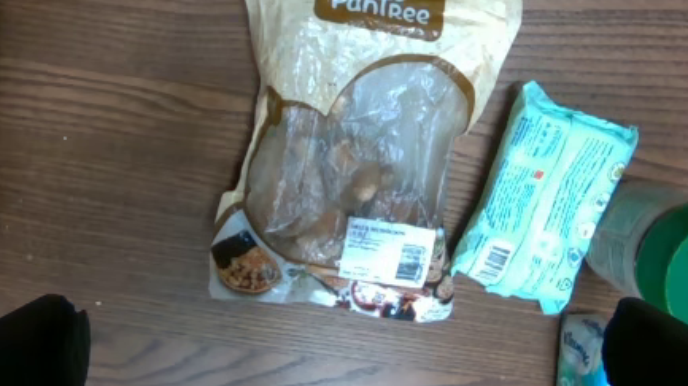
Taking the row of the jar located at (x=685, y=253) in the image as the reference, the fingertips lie below it.
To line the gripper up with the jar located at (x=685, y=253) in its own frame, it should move 0.17 meters right and 0.08 meters down.
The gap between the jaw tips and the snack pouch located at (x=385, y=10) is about 0.21 meters.
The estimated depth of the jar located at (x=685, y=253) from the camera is 0.24 meters.
